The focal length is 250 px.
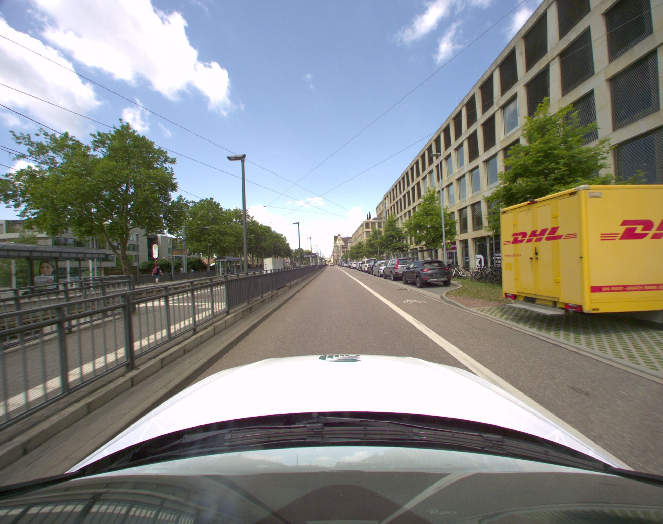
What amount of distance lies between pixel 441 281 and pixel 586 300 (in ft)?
30.4

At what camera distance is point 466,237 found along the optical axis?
94.0 feet

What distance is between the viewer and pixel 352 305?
825 cm

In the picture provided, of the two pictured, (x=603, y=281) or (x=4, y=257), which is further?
(x=4, y=257)

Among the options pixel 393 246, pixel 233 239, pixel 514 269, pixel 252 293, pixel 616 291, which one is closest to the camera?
pixel 616 291

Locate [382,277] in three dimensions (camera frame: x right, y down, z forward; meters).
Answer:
(4.60, 1.65, 24.91)

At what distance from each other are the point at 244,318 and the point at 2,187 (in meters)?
36.0

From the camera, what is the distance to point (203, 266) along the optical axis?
2748 inches

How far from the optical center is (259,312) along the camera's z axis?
6.68 meters

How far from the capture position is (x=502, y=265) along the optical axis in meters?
6.56

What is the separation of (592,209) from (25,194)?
46.1 m

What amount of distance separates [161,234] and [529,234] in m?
47.6

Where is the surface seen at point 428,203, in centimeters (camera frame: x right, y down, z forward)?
(853, -520, 2292)

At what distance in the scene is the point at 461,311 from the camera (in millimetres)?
6953

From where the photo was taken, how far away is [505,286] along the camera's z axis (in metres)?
6.49

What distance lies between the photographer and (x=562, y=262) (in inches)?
196

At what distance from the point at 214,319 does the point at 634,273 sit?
8.10 m

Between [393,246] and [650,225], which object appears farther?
[393,246]

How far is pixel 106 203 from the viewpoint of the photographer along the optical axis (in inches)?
1036

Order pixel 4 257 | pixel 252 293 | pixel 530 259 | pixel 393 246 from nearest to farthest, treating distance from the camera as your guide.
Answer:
pixel 530 259, pixel 252 293, pixel 4 257, pixel 393 246

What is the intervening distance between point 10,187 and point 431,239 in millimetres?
41019

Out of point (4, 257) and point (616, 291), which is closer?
point (616, 291)

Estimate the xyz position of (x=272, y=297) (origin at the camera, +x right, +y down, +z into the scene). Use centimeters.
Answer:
(-247, 140, 955)
